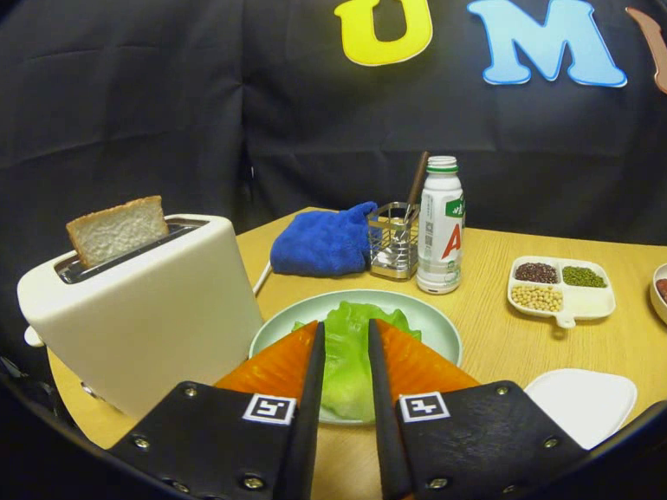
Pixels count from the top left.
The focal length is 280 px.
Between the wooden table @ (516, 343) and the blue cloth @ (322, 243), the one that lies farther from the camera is the blue cloth.
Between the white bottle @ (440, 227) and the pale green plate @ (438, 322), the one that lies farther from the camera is the white bottle.
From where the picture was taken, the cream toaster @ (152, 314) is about 15 cm away.
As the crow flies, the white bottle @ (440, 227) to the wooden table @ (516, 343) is 19 cm.
